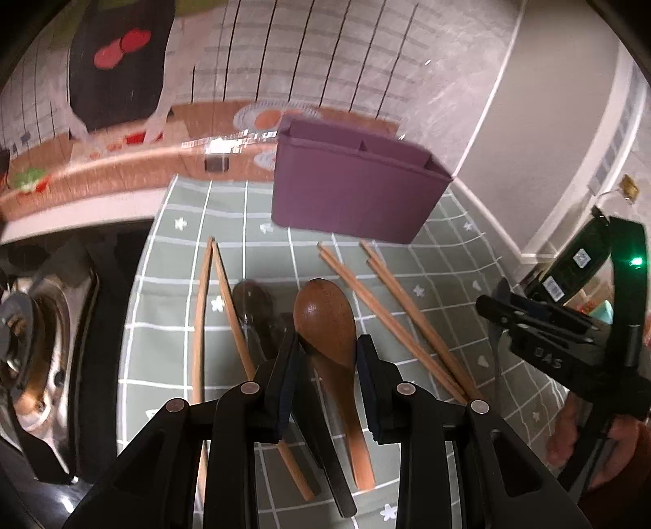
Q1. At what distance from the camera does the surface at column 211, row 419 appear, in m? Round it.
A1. 0.07 m

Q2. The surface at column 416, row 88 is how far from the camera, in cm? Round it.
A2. 26 cm

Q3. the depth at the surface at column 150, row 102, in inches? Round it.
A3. 8 in

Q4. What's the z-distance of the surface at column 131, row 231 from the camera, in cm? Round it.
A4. 21 cm

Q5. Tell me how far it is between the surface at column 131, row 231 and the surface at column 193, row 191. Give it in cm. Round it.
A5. 9 cm

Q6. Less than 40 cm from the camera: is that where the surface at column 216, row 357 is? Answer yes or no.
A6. yes

